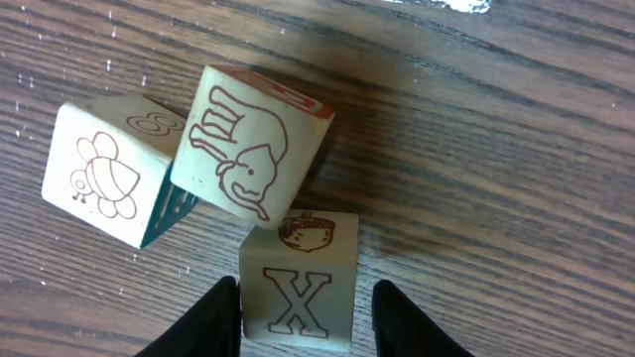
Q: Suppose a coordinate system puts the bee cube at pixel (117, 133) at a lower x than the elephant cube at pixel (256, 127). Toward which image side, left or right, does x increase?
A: right
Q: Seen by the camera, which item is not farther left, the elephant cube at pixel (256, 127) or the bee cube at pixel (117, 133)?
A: the elephant cube
